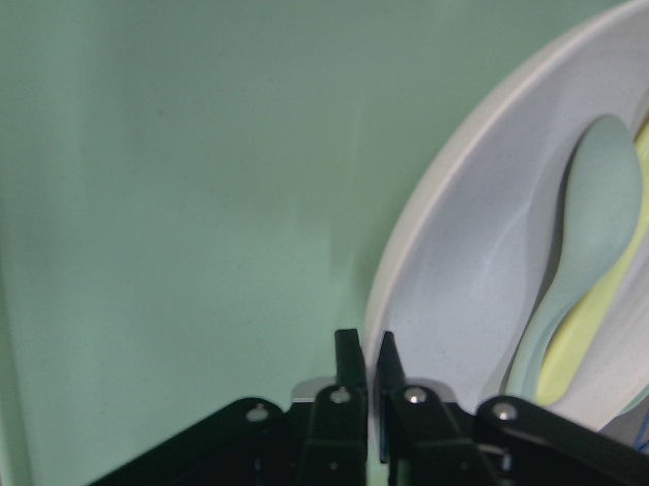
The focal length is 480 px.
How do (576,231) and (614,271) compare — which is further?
(614,271)

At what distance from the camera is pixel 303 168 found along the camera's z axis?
0.171 metres

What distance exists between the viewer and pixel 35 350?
0.154 m

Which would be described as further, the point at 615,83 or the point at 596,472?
the point at 615,83

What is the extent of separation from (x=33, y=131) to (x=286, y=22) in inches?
3.14

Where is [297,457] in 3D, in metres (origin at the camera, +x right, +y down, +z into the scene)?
(-0.005, 0.037, 0.084)

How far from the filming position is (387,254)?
140 millimetres

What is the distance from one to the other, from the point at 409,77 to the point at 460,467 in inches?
5.36

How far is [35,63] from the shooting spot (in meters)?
0.127

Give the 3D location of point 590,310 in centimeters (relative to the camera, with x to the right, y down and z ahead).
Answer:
(11.8, 3.0, 21.3)

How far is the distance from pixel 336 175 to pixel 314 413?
95mm

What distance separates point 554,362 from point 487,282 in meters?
0.069

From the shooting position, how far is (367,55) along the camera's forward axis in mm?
165

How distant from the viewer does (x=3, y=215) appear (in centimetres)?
13.6

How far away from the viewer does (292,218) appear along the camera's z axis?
0.579ft

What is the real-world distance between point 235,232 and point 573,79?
12.1 centimetres

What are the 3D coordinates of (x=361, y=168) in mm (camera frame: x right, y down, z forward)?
(14, -28, 181)

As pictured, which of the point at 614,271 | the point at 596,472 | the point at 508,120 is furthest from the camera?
the point at 614,271

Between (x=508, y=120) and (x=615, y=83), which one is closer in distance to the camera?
(x=508, y=120)

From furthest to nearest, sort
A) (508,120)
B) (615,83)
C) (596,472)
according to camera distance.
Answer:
(615,83)
(508,120)
(596,472)

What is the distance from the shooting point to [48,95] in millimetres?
131

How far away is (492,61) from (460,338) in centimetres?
10.8

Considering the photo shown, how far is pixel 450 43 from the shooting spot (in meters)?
0.177
